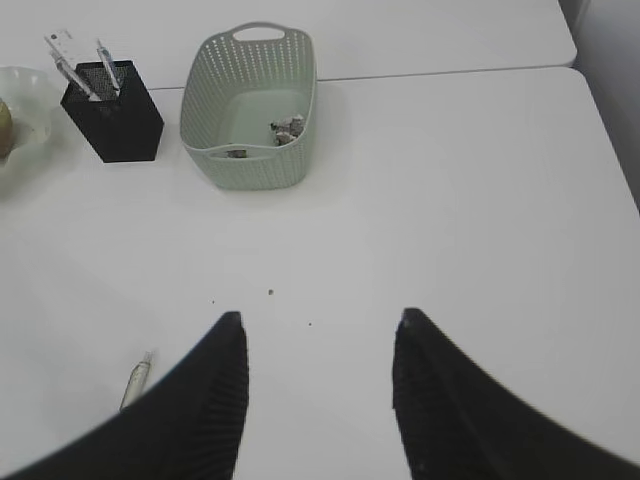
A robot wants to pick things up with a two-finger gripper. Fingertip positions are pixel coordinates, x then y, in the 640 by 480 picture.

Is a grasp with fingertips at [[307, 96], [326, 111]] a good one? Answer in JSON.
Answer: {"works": false, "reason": "slips"}

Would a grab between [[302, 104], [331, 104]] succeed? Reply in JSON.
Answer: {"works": true}

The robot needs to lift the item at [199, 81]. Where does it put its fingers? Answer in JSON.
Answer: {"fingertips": [[303, 101], [330, 101]]}

